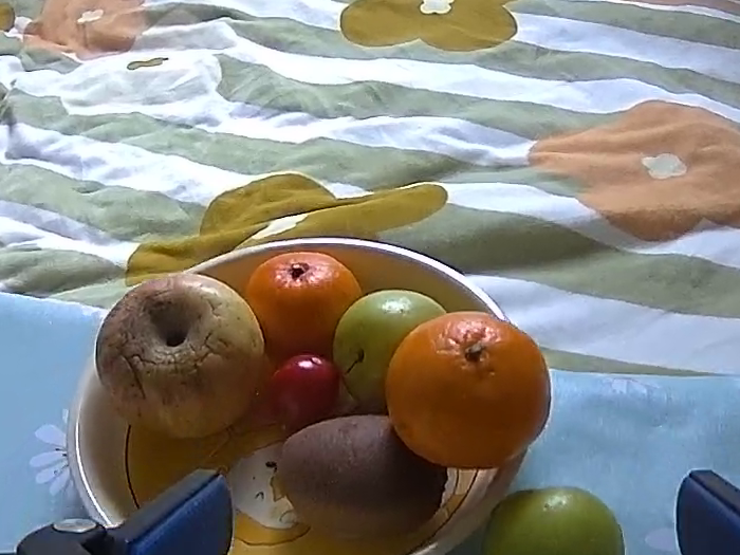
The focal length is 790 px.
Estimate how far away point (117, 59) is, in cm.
106.9
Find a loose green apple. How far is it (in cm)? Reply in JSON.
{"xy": [551, 552], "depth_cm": 26.1}
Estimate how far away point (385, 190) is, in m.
0.815
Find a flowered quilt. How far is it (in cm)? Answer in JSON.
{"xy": [438, 122], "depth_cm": 91.1}
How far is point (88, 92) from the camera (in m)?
0.992
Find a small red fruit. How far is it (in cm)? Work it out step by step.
Position in the image: (304, 386)
Edges: (269, 405), (339, 376)
Apparent span = √((339 - 269)² + (405 - 376)²) = 76 px
Physical span ≈ 3.3 cm
Distance = focal length × physical span / apparent span = 790 × 3.3 / 76 = 34.3 cm
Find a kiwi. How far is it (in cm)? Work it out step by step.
Position in the image: (361, 476)
Edges: (277, 478), (446, 478)
Apparent span = 446 - 277 = 169 px
Physical span ≈ 6.7 cm
Distance = focal length × physical span / apparent span = 790 × 6.7 / 169 = 31.3 cm
